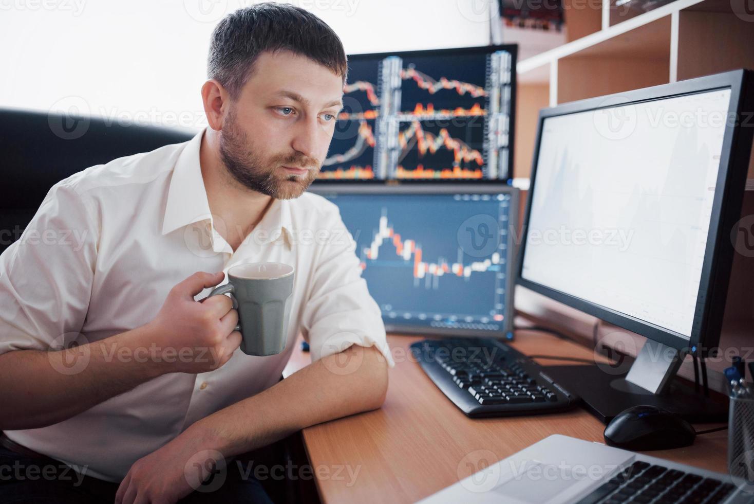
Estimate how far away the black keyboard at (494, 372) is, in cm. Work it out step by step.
Edge pixels: (411, 346), (577, 404)
Physical span ≈ 30.8 cm
Span in the image = √((577 - 411)² + (404 - 346)²) = 176 px
Focal length ≈ 510 px
Depth = focal length · physical span / span in the image = 510 · 30.8 / 176 = 89.2 cm
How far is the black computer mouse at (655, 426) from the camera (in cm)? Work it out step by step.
Edge pixels: (603, 434), (693, 427)
Physical span ≈ 12.0 cm
Span in the image = √((693 - 603)² + (434 - 427)²) = 90 px
Depth = focal length · physical span / span in the image = 510 · 12.0 / 90 = 68.0 cm
